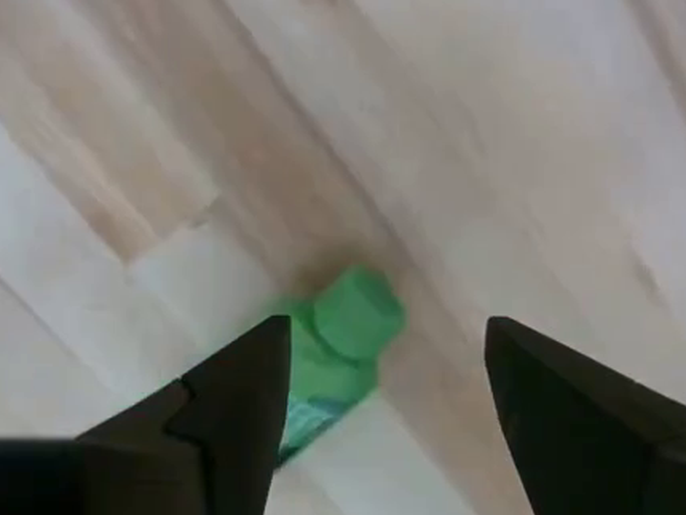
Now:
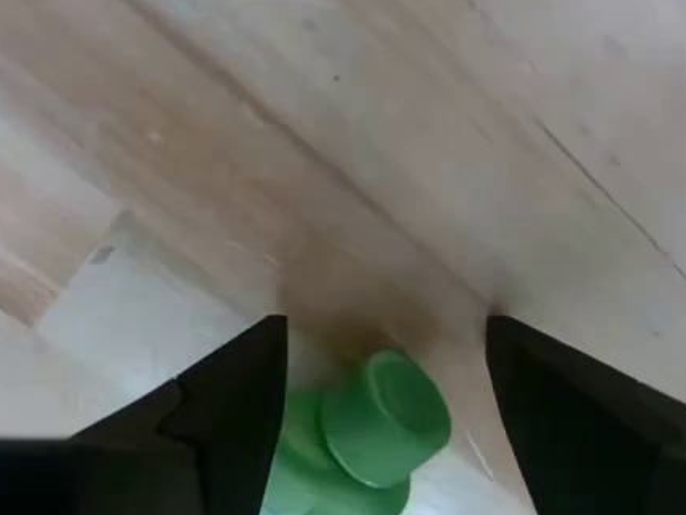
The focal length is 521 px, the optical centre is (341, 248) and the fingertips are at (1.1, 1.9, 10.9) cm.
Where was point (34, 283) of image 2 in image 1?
[142, 232]
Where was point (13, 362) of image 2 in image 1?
[106, 289]
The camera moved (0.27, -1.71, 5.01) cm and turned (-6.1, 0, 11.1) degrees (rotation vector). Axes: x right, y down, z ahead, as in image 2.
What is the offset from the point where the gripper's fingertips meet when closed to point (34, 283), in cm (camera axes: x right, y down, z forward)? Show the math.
In image 1: (142, 232)
Lens distortion: small
Without the rotation = (142, 232) rotated by (6.1, 0, -11.1) degrees = (136, 215)
Shift in x = 136 - 34 = 102 px
Pixels from centre = 136 - 341 = -205 px
Depth = (focal length * move right - pixels from centre * move ahead) / shift = (521 * 0.27 - (-205) * 5.01) / 102 = (140.67 - (-1027.05)) / 102 = 1167.72 / 102 = 11.4 cm
Right of the camera = (x - centre x) * depth / focal length = (34 - 341) * 11.4 / 521 = -6.7 cm
Down from the camera = (y - centre y) * depth / focal length = (283 - 248) * 11.4 / 521 = 0.8 cm
Offset = (right, down, depth) - fingertips = (-6.7, 0.8, 11.4) - (1.1, 1.9, 10.9) = (-7.8, -1.1, 0.5) cm
Between the fingers? no
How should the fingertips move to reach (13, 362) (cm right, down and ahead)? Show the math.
In image 1: (106, 289)
Lens distortion: small
Without the rotation = (106, 289) rotated by (6.1, 0, -11.1) degrees = (115, 278)
Shift in x = 115 - 13 = 102 px
Pixels from centre = 115 - 341 = -226 px
Depth = (focal length * move right - pixels from centre * move ahead) / shift = (521 * 0.27 - (-226) * 5.01) / 102 = (140.67 - (-1132.26)) / 102 = 1272.93 / 102 = 12.5 cm
Right of the camera = (x - centre x) * depth / focal length = (13 - 341) * 12.5 / 521 = -7.9 cm
Down from the camera = (y - centre y) * depth / focal length = (362 - 248) * 12.5 / 521 = 2.7 cm
Offset = (right, down, depth) - fingertips = (-7.9, 2.7, 12.5) - (1.1, 1.9, 10.9) = (-9.0, 0.8, 1.6) cm
Between the fingers? no
